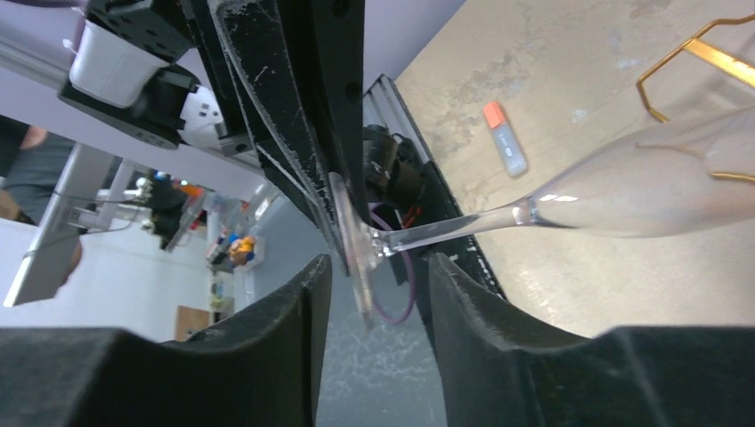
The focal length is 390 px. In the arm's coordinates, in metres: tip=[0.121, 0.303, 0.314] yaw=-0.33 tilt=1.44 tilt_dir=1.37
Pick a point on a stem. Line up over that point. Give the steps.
Stem: pixel (512, 215)
Going straight down, the gripper lands at: (628, 349)
Error right in the image ≈ 0.033 m, after correcting for the viewing angle (in raw pixels, the point is left of the landing spot)
Error up in the image ≈ 0.024 m
Image right, in the arm's axes = (cos(yaw), sin(yaw)) = (cos(-0.33), sin(-0.33)) = (0.946, -0.324)
Image up, in the arm's axes = (-sin(yaw), cos(yaw)) = (0.324, 0.946)
Move = error right × image right + error up × image up = 0.033 × (0.946, -0.324) + 0.024 × (0.324, 0.946) = (0.039, 0.012) m
Target = tip + move = (0.121, 0.303) + (0.039, 0.012) = (0.160, 0.315) m
Distance to move = √(0.039² + 0.012²) = 0.041 m
Lined up to begin with (within 0.02 m)? 0.041 ≥ 0.02, so no
